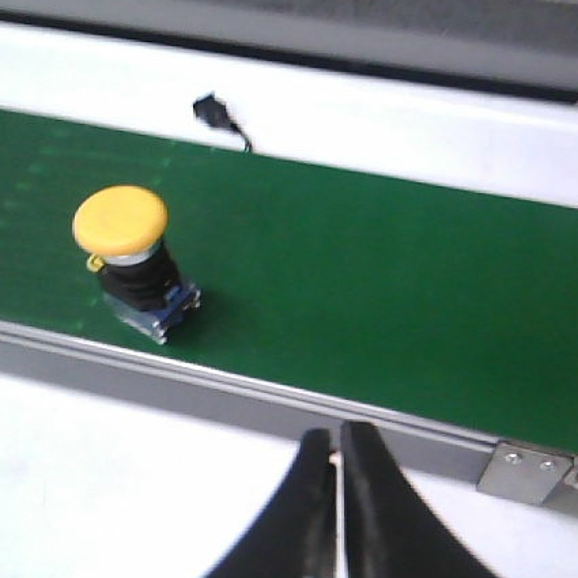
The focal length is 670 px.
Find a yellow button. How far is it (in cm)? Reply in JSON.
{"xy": [121, 221], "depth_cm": 26.8}
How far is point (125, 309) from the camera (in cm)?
31.2
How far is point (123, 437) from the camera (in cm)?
37.7
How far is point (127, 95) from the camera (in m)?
0.538
